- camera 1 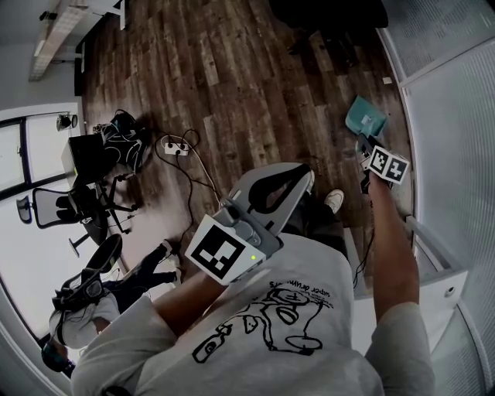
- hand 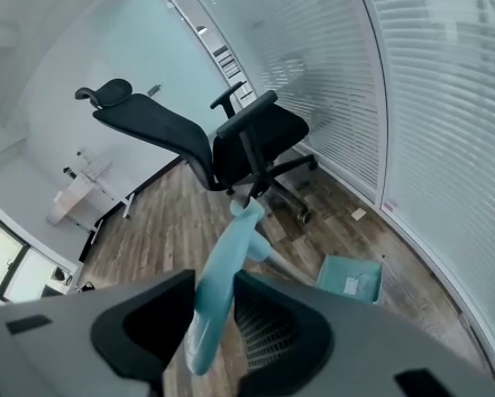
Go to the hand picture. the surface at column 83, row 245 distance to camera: 2.01 metres
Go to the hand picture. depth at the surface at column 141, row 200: 2.21 metres
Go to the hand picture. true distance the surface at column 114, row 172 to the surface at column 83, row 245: 1.41 metres
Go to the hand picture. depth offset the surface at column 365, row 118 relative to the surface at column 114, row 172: -1.61 metres
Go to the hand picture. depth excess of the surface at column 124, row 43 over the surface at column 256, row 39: 0.53 metres
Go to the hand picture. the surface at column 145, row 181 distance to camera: 2.41 metres
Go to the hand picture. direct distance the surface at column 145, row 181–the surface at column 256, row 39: 2.48 metres
